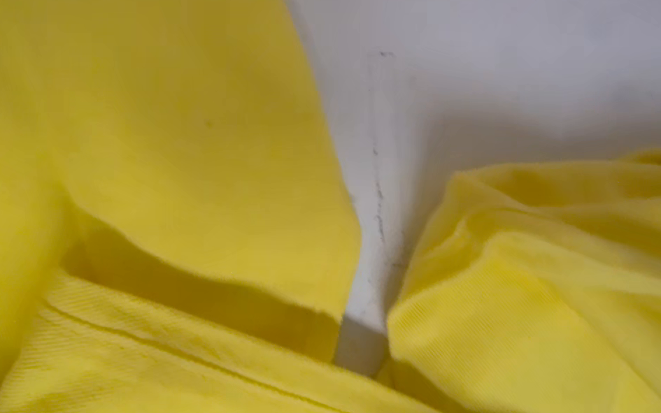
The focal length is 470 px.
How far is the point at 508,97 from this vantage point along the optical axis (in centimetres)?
23.3

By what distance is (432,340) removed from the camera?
0.713ft

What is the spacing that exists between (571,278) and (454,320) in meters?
0.05

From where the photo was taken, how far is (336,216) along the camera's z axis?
0.655ft

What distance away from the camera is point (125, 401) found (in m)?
0.15

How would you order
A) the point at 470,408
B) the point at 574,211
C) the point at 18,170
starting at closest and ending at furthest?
the point at 18,170
the point at 574,211
the point at 470,408

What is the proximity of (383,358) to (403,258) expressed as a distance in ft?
0.15

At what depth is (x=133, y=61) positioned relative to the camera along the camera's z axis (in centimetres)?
16.4

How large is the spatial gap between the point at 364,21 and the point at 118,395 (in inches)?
6.55

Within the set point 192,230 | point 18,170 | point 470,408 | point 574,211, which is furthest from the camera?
point 470,408

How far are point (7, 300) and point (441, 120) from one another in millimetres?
192

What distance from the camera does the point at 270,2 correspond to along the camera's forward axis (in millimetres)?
182

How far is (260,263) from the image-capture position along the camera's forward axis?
191 millimetres

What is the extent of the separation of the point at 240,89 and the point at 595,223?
0.14m

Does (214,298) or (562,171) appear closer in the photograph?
(214,298)

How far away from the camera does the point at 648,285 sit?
0.609ft

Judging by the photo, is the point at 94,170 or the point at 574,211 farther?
the point at 574,211

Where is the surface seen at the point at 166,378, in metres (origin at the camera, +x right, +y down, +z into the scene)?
(-0.059, 0.057, 0.160)

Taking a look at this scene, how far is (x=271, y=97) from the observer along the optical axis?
185 mm

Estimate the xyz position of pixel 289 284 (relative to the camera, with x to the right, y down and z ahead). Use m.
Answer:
(-0.019, 0.031, 0.198)

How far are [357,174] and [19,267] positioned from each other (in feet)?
0.46

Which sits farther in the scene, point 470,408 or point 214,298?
point 470,408

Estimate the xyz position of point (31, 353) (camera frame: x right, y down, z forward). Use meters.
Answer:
(-0.098, 0.045, 0.139)
